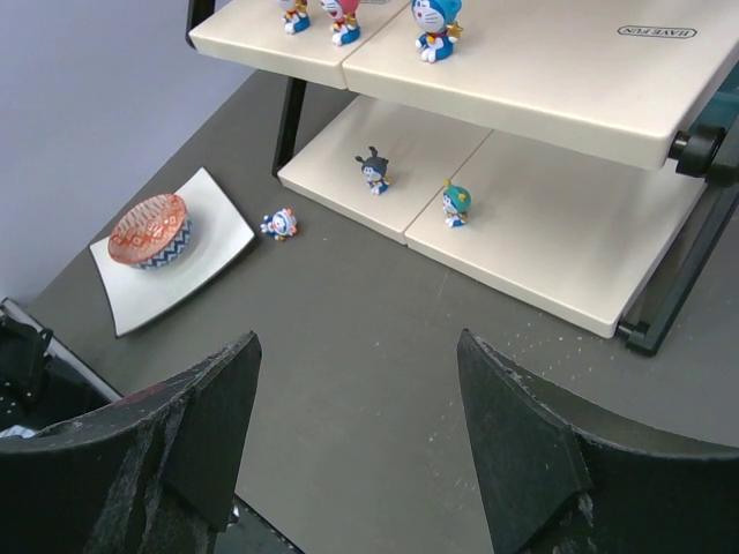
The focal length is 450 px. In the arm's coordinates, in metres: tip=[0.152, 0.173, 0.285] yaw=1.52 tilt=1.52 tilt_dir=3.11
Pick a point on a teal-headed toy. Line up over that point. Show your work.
Teal-headed toy: at (457, 199)
Spot straight below the gripper: (465, 504)
Error right in the image ≈ 0.036 m
Error up in the image ≈ 0.264 m
Image right, in the arm's axes = (cos(yaw), sin(yaw)) = (cos(1.52), sin(1.52)) = (0.051, 0.999)
Image up, in the arm's axes = (-sin(yaw), cos(yaw)) = (-0.999, 0.051)
Move = error right × image right + error up × image up = 0.036 × (0.051, 0.999) + 0.264 × (-0.999, 0.051) = (-0.262, 0.049) m
New position = tip + move = (0.152, 0.173) + (-0.262, 0.049) = (-0.110, 0.222) m
Distance to move = √((-0.262)² + 0.049²) = 0.267 m
Lined up before moving (within 0.02 m)? 0.267 ≥ 0.02, so no
